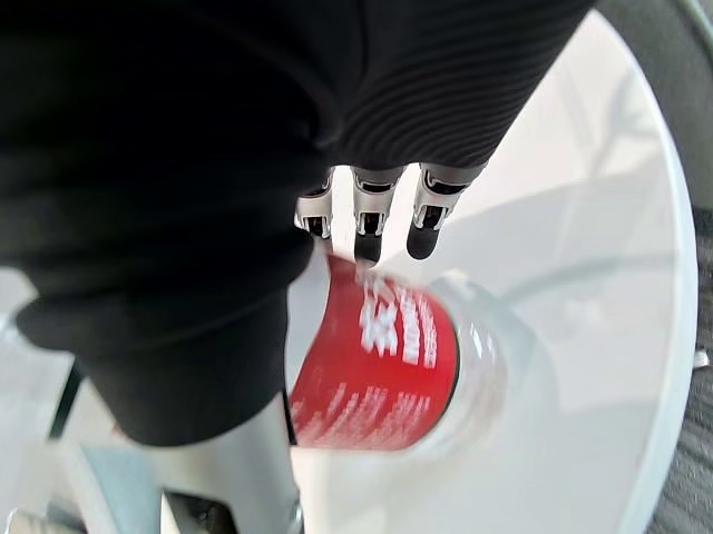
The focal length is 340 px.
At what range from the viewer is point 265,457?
72mm

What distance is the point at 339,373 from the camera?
0.338ft

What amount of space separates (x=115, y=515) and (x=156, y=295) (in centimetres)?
57.6

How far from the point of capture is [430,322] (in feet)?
0.419

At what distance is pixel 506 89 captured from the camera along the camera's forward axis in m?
0.062

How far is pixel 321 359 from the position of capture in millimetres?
102

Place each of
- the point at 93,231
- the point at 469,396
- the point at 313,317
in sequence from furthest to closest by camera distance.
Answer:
the point at 469,396, the point at 313,317, the point at 93,231

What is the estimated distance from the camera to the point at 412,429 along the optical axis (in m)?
0.126

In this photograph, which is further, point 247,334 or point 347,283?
point 347,283

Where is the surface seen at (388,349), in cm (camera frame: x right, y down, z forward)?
(1.4, 2.3, 11.3)

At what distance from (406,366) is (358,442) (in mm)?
31

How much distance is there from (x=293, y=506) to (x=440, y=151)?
91 mm

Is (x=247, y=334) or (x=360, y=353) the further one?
(x=360, y=353)

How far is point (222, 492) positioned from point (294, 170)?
6.4 cm

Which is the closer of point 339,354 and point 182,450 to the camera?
point 182,450

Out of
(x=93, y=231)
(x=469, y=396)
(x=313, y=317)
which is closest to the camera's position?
(x=93, y=231)

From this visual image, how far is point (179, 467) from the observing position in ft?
0.208

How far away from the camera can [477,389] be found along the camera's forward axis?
159 mm

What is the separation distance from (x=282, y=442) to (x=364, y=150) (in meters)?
0.067

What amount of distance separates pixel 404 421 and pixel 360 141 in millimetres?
96

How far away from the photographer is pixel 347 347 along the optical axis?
106mm

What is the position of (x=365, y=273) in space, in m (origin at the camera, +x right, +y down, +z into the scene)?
(0.007, -0.003, 0.125)

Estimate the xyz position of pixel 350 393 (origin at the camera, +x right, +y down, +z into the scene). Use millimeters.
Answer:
(1, 35, 104)
